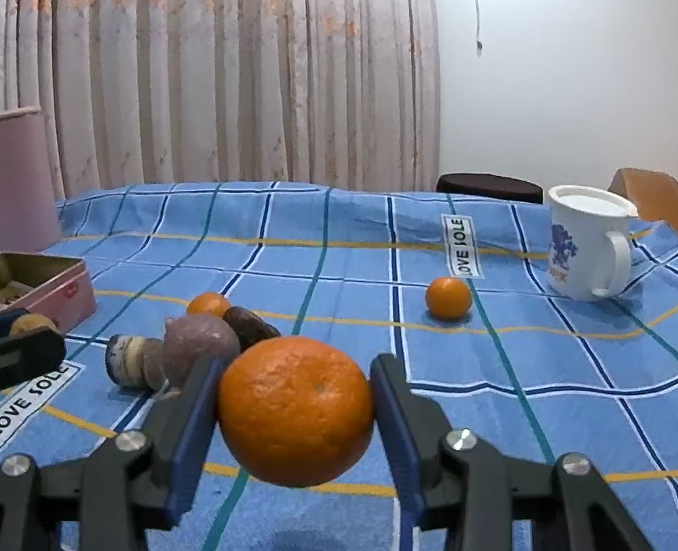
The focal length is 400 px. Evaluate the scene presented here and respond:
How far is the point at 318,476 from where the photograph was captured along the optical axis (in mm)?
100

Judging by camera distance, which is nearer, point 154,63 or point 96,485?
point 96,485

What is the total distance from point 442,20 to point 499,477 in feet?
9.437

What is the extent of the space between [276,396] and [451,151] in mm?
2737

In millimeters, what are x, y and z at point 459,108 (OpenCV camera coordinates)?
(833, -1103, 2440)

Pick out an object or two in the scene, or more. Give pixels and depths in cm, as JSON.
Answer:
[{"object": "blue checked cloth", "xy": [600, 405], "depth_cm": 20.5}]

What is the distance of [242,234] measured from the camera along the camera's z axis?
48.0 centimetres

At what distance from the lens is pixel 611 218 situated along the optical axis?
0.301 meters

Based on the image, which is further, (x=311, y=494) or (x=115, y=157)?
(x=115, y=157)

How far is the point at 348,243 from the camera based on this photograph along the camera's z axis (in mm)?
457

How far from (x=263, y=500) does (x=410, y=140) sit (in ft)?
7.832

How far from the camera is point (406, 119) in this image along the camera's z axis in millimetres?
2239

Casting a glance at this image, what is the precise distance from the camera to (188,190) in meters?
0.526

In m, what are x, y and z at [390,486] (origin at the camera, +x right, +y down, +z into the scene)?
(0.026, 0.096, 0.164)

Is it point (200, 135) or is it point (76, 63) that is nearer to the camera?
point (76, 63)

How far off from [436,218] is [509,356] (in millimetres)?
222

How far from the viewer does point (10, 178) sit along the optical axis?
40.6 cm

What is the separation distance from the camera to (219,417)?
0.344ft
